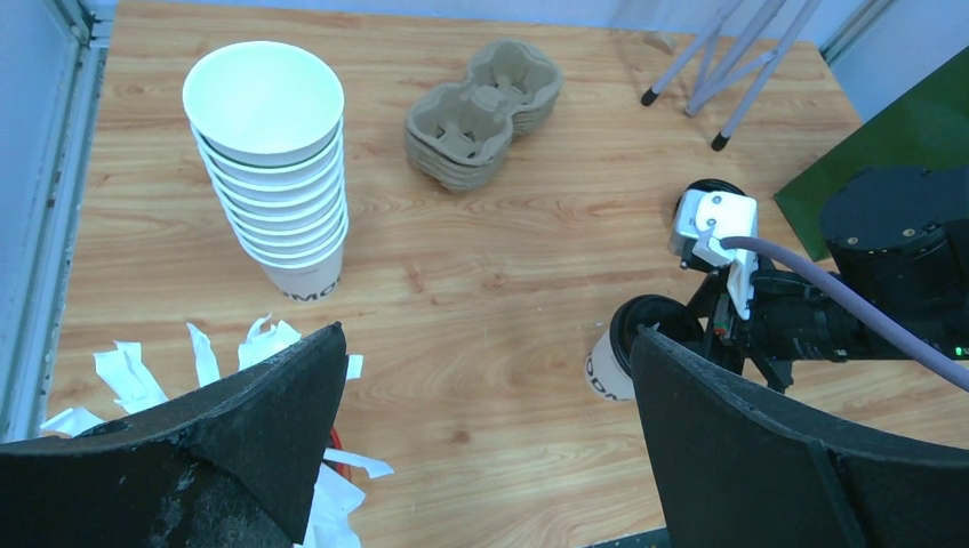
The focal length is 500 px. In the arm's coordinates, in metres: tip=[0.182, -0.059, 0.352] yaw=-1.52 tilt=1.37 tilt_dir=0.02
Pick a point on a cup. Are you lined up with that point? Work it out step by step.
Cup: at (261, 88)
Spot straight below the gripper: (417, 468)
Error right in the picture ≈ -0.133 m
Error up in the picture ≈ 0.205 m
Picture right, in the arm's axes = (cos(yaw), sin(yaw)) = (cos(-1.52), sin(-1.52)) = (0.051, -0.999)
Picture up, in the arm's axes = (-sin(yaw), cos(yaw)) = (0.999, 0.051)
Move = error right × picture right + error up × picture up = -0.133 × (0.051, -0.999) + 0.205 × (0.999, 0.051) = (0.198, 0.143) m
New position = tip + move = (0.182, -0.059) + (0.198, 0.143) = (0.380, 0.084) m
Length of the move = √(0.198² + 0.143²) = 0.244 m
Lined up (within 0.02 m)? 0.244 ≥ 0.02, so no
